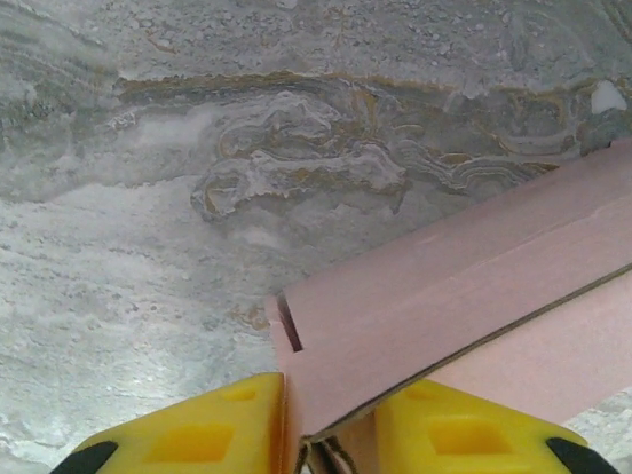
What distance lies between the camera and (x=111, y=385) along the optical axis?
8.43 inches

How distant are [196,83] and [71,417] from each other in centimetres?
16.8

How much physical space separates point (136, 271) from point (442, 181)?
0.515 feet

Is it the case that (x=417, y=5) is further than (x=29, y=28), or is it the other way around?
(x=417, y=5)

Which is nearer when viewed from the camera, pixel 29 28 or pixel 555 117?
pixel 29 28

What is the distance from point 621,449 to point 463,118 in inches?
8.32

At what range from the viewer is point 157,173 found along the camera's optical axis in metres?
0.210

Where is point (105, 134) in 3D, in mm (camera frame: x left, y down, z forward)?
(96, -47, 205)

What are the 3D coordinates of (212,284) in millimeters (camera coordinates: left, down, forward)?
(50, 23, 217)

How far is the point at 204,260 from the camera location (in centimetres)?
21.6

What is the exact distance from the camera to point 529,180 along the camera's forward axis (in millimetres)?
236

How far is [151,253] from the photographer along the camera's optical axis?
21.2 centimetres

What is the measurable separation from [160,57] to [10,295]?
0.129 m

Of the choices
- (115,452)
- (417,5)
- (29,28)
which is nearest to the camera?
(115,452)

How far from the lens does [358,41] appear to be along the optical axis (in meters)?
0.219

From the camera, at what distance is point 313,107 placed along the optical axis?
21.8 cm

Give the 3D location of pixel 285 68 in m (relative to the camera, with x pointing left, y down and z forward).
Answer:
(0.015, -0.081, 0.215)

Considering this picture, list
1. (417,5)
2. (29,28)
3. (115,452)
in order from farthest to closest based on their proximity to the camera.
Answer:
(417,5)
(29,28)
(115,452)

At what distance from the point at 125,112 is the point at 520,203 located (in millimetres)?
197

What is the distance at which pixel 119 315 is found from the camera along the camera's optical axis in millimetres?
212

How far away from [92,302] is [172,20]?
137 millimetres

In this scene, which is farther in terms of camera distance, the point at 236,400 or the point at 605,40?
the point at 605,40

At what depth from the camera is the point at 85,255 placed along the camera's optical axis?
0.683 ft
